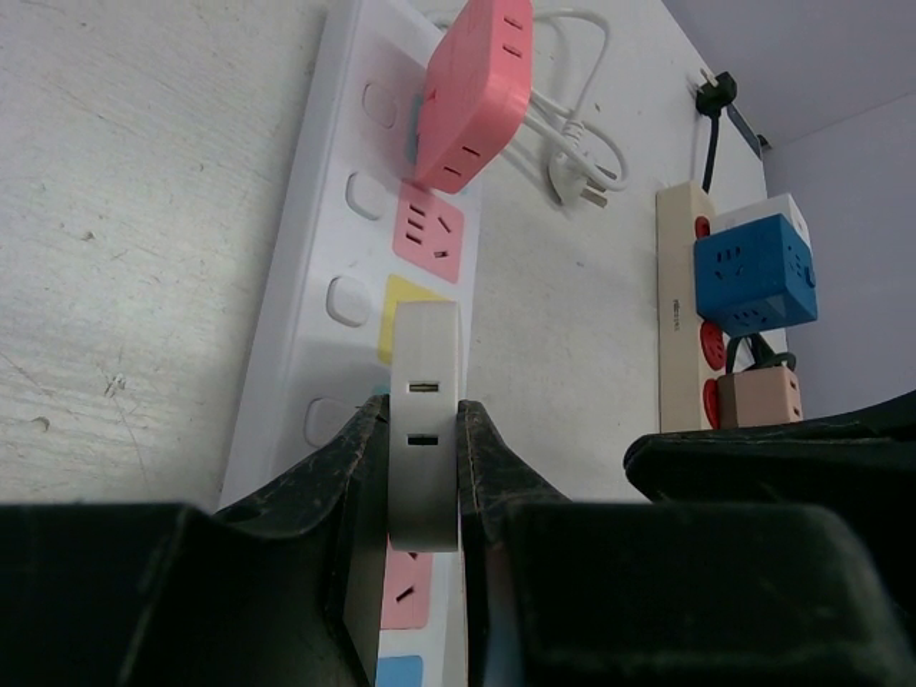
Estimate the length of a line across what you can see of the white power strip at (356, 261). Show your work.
True span ~ 7.9 cm
Opposite edges: (277, 244), (472, 288)
Span in the image = sqrt((472 - 277)**2 + (288 - 244)**2) = 200 px
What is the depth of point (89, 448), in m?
0.16
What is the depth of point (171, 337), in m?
0.18
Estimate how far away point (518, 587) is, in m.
0.03
